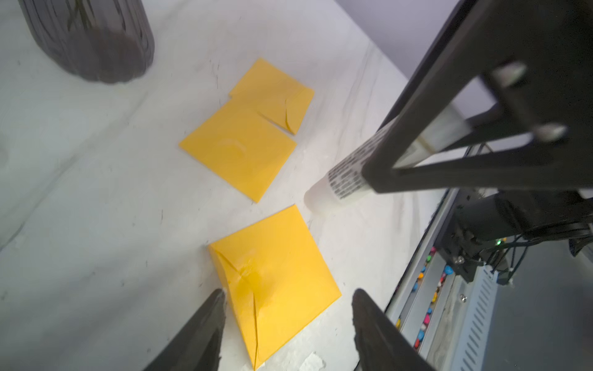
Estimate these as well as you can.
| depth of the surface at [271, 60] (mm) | 365 |
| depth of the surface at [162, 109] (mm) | 249 |
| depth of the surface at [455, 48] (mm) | 65 |
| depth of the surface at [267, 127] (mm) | 297 |
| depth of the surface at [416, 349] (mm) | 251 |
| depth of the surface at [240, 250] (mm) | 215 |
